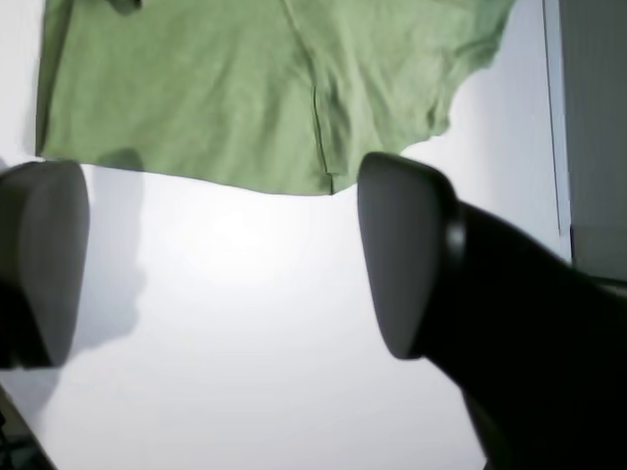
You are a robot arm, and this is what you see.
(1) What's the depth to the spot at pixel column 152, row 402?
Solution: Its depth is about 26 centimeters.
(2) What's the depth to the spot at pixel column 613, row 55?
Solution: Its depth is about 73 centimeters.
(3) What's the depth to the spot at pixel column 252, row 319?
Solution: Its depth is about 31 centimeters.
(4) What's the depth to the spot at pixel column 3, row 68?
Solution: Its depth is about 16 centimeters.
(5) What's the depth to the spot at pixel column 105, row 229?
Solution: Its depth is about 21 centimeters.
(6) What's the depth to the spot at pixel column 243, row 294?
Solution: Its depth is about 30 centimeters.
